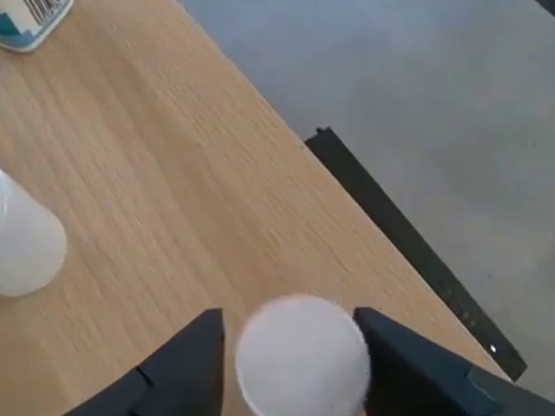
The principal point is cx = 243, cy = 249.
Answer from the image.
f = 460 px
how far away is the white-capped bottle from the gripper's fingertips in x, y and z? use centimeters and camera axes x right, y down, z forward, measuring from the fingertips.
(-0.1, 0.3, -2.5)
